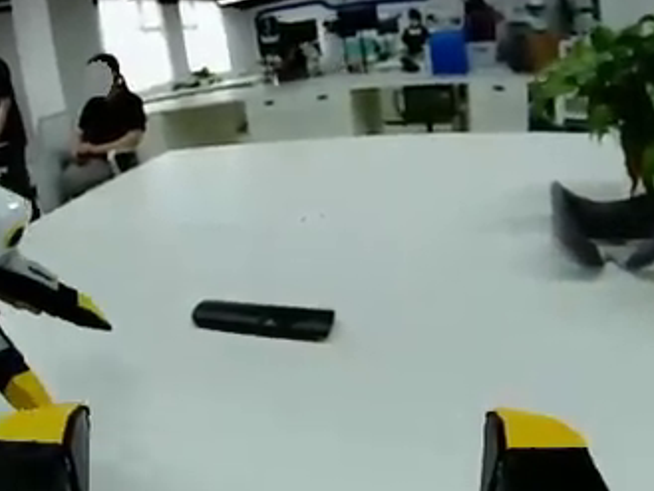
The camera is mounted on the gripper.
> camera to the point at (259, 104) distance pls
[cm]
About 272.4cm.
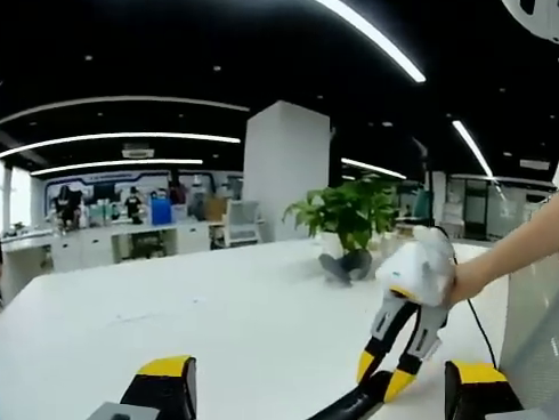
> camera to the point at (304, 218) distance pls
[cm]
About 77.6cm.
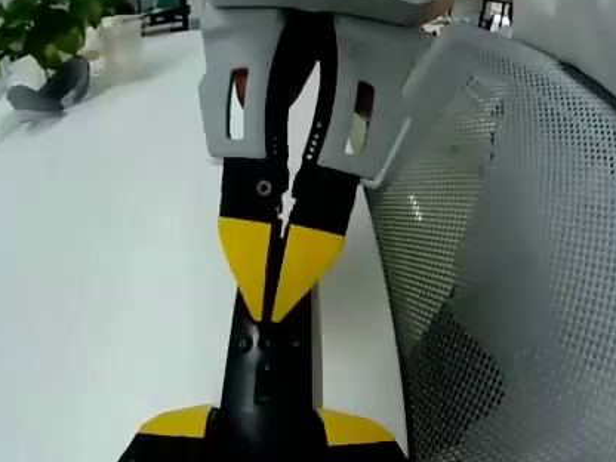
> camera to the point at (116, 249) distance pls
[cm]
About 18.2cm.
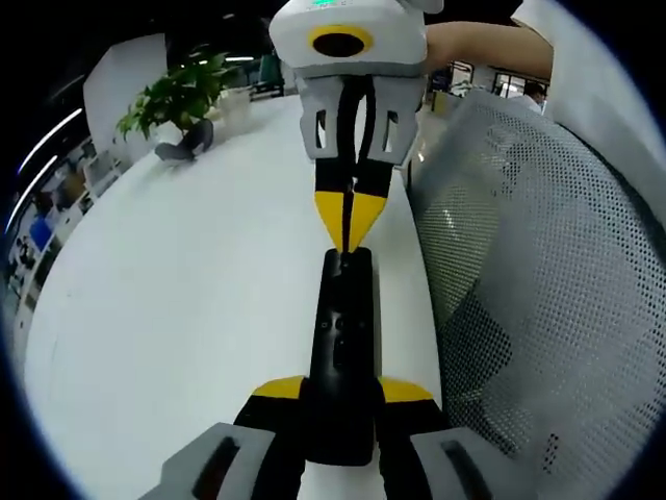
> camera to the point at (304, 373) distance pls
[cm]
About 13.0cm.
